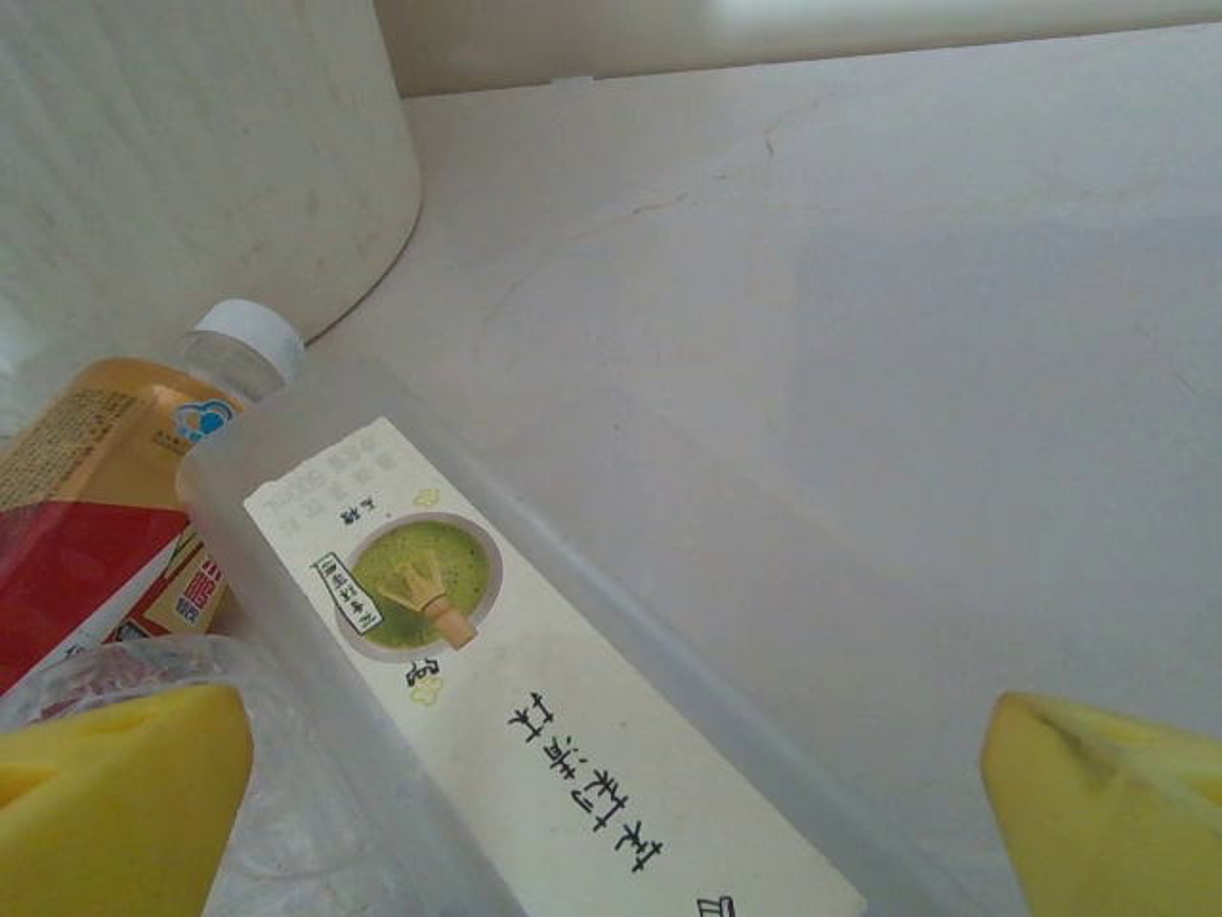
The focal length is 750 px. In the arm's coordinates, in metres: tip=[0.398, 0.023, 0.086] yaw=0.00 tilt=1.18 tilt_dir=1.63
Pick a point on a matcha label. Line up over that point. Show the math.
Matcha label: at (518, 709)
Where the gripper would land: (631, 766)
Gap right in the picture ≈ -0.017 m
Gap up in the picture ≈ 0.009 m
Picture right, in the arm's axes = (cos(yaw), sin(yaw)) = (cos(0.00), sin(0.00)) = (1.000, 0.000)
Picture up, in the arm's axes = (-sin(yaw), cos(yaw)) = (0.000, 1.000)
Move = gap right × picture right + gap up × picture up = -0.017 × (1.000, 0.000) + 0.009 × (0.000, 1.000) = (-0.017, 0.009) m
Goal = tip + move = (0.398, 0.023) + (-0.017, 0.009) = (0.381, 0.032) m
Distance to move = √((-0.017)² + 0.009²) = 0.019 m
Lined up before moving (within 0.02 m)? 0.019 < 0.02, so yes
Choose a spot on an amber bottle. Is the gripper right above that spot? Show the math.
Amber bottle: at (96, 497)
Where the gripper would land: (631, 766)
Gap right in the picture ≈ -0.118 m
Gap up in the picture ≈ 0.063 m
Picture right, in the arm's axes = (cos(yaw), sin(yaw)) = (cos(0.00), sin(0.00)) = (1.000, 0.000)
Picture up, in the arm's axes = (-sin(yaw), cos(yaw)) = (0.000, 1.000)
Move = gap right × picture right + gap up × picture up = -0.118 × (1.000, 0.000) + 0.063 × (0.000, 1.000) = (-0.118, 0.063) m
Goal = tip + move = (0.398, 0.023) + (-0.118, 0.063) = (0.280, 0.086) m
Distance to move = √((-0.118)² + 0.063²) = 0.134 m
Lined up (within 0.02 m)? 0.134 ≥ 0.02, so no
